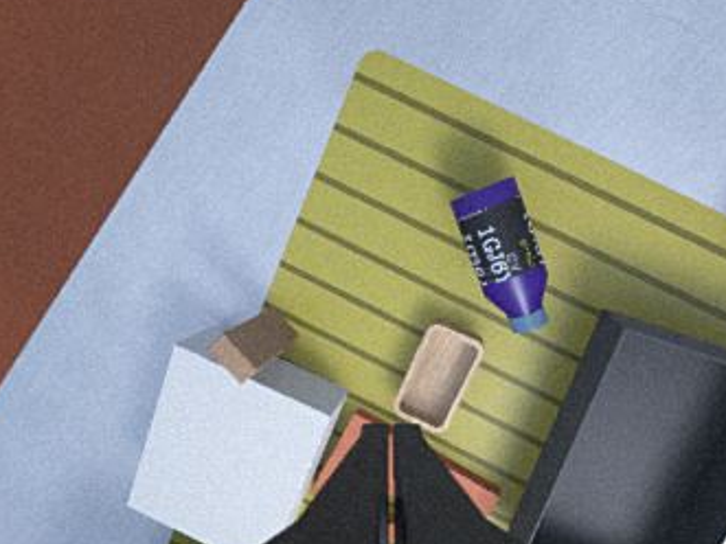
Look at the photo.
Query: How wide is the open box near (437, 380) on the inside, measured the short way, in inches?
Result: roughly 1.7 inches
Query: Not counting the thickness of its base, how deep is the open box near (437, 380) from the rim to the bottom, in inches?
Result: roughly 0.7 inches
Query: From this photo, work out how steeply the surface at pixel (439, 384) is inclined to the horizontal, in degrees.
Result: roughly 0°
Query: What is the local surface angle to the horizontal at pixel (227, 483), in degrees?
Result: roughly 0°
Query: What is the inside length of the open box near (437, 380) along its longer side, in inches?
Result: roughly 3.2 inches
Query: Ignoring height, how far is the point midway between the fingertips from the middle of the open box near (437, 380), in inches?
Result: roughly 3.6 inches
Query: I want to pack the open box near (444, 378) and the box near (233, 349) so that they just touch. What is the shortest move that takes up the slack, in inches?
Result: roughly 4.1 inches
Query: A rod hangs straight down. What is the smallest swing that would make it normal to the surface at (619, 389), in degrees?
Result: roughly 0°
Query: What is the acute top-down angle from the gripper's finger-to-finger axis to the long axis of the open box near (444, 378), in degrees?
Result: roughly 67°
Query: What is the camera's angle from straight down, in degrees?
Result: roughly 16°
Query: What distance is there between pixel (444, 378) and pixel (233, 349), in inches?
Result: roughly 7.2 inches
